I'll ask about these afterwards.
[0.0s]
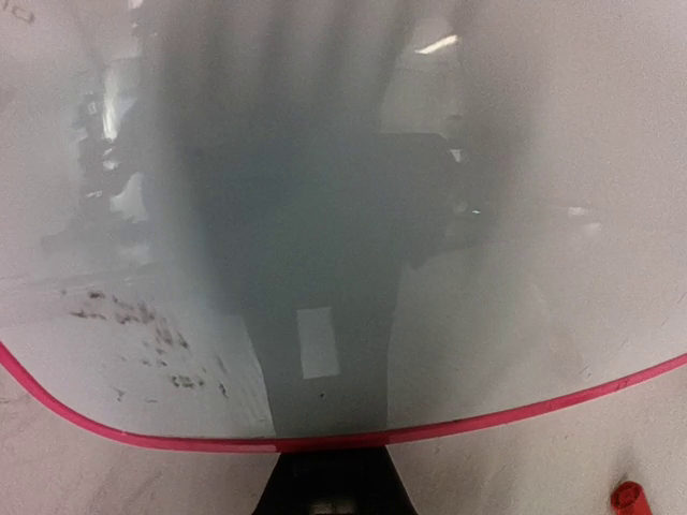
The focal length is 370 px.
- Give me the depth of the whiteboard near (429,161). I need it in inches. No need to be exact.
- around 3 inches
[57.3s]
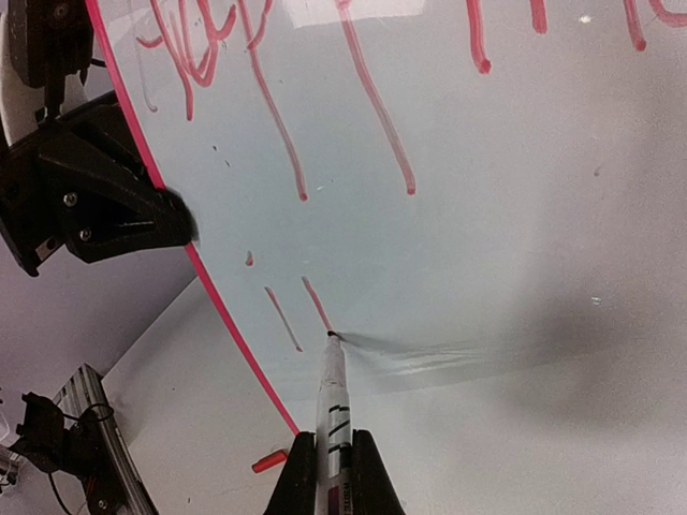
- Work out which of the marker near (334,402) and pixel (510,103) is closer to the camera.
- pixel (510,103)
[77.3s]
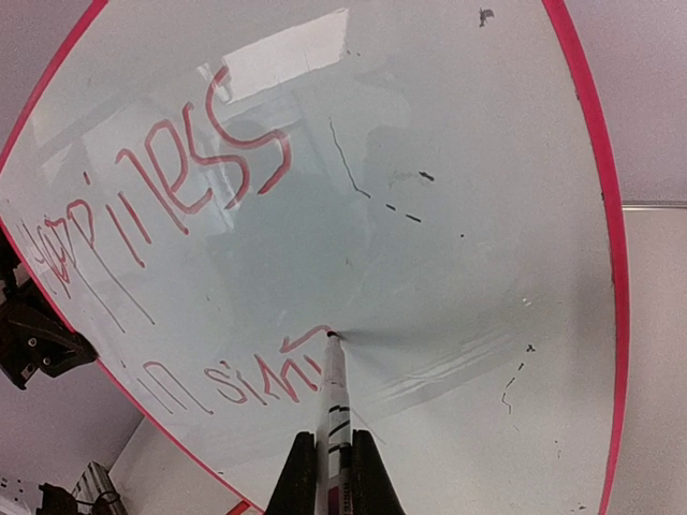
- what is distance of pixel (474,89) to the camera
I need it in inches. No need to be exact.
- around 3 inches
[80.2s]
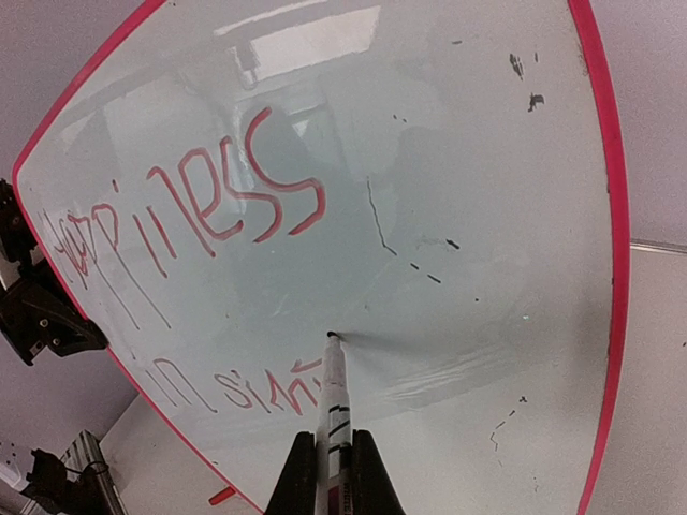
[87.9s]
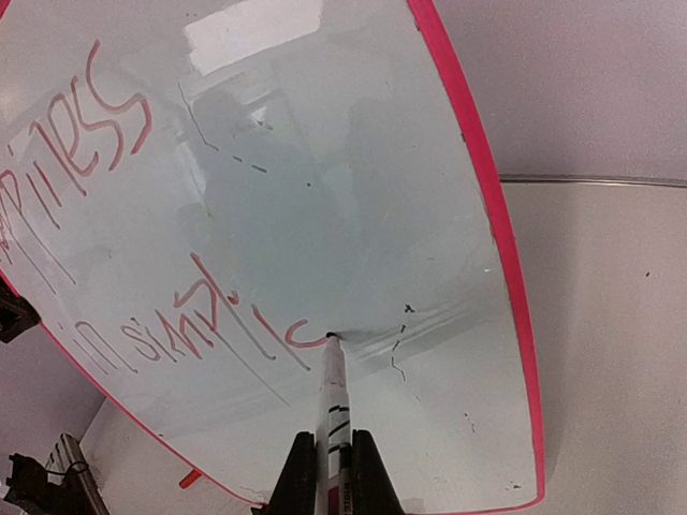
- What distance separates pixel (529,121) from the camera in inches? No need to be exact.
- around 16 inches
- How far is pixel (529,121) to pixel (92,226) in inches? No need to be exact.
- around 19 inches
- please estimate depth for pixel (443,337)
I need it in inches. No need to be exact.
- around 5 inches
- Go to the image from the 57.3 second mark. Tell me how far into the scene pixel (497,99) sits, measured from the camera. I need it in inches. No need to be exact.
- around 3 inches
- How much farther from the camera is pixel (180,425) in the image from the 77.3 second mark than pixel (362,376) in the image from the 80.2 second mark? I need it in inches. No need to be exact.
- 3 inches
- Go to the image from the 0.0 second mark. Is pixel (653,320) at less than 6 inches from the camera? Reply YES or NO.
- YES
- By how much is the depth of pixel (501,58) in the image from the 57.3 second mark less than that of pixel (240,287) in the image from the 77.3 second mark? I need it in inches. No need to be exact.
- 3 inches
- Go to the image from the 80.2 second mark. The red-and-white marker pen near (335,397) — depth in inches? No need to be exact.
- around 4 inches
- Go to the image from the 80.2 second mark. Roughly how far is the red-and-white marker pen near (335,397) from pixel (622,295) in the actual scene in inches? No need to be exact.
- around 4 inches
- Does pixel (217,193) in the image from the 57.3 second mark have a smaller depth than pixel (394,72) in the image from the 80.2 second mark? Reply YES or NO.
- NO
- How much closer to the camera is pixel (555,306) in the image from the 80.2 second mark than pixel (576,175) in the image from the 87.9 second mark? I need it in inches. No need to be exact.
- 13 inches
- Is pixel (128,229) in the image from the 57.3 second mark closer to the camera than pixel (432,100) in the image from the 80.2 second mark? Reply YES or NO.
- NO
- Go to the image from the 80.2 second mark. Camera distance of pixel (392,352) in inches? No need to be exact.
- around 5 inches
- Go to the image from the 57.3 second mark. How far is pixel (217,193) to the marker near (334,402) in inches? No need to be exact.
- around 3 inches
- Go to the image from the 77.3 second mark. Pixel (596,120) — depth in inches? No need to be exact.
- around 3 inches
